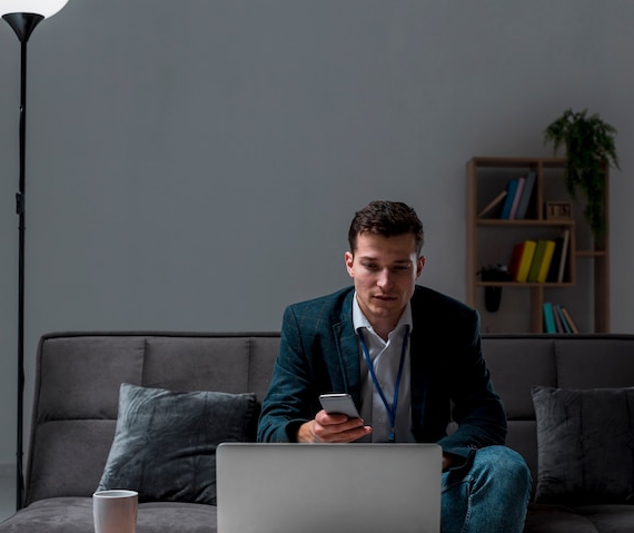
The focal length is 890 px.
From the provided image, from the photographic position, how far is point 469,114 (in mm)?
4981

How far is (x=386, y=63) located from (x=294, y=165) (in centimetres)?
77

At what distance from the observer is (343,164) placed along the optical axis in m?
4.97

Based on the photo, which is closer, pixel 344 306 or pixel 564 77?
pixel 344 306

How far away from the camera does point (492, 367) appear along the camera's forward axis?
2710 mm

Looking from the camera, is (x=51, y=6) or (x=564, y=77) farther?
(x=564, y=77)

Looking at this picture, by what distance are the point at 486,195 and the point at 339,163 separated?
2.76 feet

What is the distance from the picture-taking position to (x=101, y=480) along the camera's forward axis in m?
2.48

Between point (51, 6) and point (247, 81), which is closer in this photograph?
point (51, 6)

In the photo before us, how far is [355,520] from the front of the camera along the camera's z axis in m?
1.24

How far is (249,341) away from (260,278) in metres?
2.23

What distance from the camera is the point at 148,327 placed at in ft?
16.1

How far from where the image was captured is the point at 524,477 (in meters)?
1.93

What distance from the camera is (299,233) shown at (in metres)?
4.95

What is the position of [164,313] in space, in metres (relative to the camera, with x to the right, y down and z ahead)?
(-0.85, 0.26, 4.92)

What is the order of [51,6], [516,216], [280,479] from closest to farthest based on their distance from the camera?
1. [280,479]
2. [51,6]
3. [516,216]

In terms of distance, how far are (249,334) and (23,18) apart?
1.39m

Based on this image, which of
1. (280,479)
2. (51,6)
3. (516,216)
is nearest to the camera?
(280,479)

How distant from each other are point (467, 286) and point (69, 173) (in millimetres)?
2290

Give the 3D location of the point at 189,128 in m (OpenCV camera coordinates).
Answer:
(-0.71, -0.77, 4.96)

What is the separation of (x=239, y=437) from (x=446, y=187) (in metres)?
2.75

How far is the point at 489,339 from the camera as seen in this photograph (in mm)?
2742

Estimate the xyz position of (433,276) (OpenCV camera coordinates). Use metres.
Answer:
(0.65, 0.06, 4.94)
